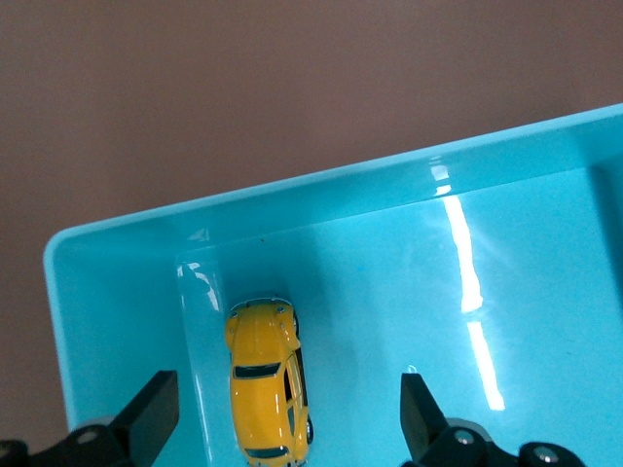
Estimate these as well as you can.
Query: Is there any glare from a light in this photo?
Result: Yes, bright white reflections on the right.
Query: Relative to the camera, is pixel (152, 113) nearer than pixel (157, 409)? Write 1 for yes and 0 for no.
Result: 0
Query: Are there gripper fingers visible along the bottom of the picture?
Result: Yes, two black fingers reach in from the bottom edge.
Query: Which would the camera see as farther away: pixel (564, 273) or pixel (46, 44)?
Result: pixel (46, 44)
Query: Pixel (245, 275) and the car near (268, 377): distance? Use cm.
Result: 7.1
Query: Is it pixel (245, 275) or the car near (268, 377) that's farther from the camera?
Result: pixel (245, 275)
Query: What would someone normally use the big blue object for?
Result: It is normally used for holding or storing things.
